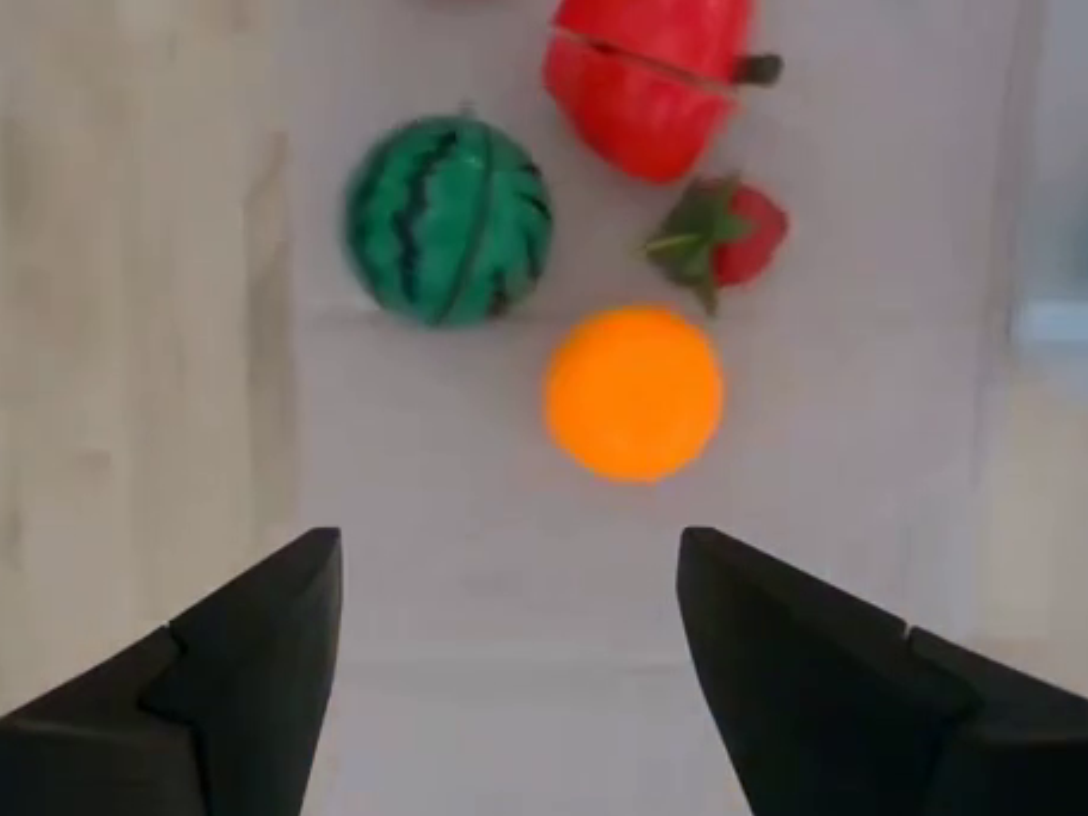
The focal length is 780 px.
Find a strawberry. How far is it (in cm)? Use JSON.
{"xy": [712, 249], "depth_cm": 22.7}
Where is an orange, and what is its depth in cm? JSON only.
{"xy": [633, 380], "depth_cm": 22.1}
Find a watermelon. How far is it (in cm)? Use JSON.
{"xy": [447, 201], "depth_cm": 20.2}
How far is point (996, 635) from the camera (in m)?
0.26
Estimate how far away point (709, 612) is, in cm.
9.7
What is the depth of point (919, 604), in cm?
26.1
